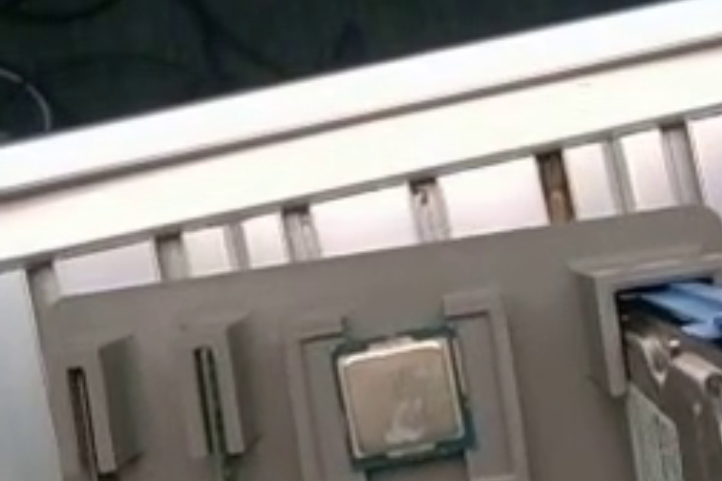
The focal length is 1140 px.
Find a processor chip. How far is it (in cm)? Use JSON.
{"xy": [402, 385], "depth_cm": 32.7}
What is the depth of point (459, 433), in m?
0.330
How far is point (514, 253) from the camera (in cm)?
34.3
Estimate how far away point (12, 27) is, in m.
1.159
